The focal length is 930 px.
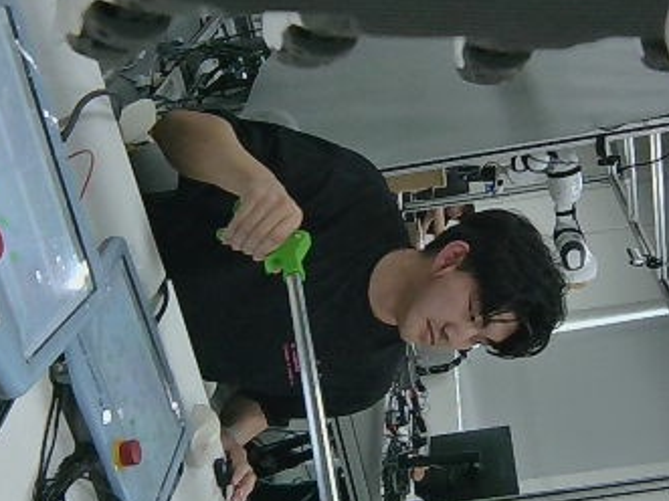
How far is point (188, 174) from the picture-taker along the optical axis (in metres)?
1.307

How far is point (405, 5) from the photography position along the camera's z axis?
9.6 cm

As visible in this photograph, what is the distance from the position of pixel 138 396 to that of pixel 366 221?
0.530 m

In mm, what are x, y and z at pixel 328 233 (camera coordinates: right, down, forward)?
(-9, -27, 1469)

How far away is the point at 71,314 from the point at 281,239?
1.194 ft

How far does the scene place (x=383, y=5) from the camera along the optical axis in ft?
0.315

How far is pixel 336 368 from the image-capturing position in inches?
59.31

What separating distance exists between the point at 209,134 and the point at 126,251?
8.91 inches

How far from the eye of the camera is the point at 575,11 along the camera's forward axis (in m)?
0.093

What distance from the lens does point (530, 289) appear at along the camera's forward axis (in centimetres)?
130.6

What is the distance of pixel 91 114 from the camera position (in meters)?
1.128

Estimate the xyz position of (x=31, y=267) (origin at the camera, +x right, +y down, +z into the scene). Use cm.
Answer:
(-24.0, 1.4, 76.2)

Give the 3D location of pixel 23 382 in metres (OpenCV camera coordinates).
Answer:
(-0.232, 0.099, 0.717)

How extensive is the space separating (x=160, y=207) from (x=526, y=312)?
0.550 m

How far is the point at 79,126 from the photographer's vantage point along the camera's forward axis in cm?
108.9

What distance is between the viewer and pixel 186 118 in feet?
4.262
